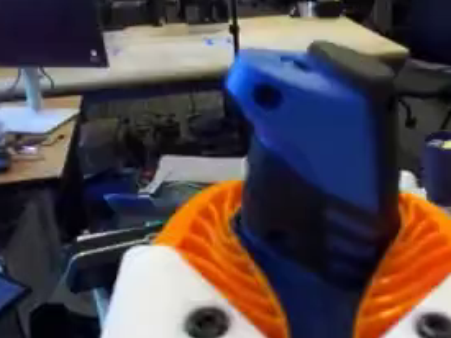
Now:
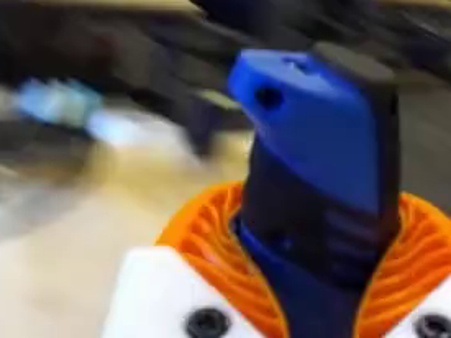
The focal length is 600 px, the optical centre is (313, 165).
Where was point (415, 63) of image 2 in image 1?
out of view
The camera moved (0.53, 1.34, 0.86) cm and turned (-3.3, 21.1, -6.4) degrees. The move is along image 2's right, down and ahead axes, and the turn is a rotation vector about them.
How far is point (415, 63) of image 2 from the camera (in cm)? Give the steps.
In image 1: out of view, so can't triangulate
Estimated depth ≈ 531.1 cm
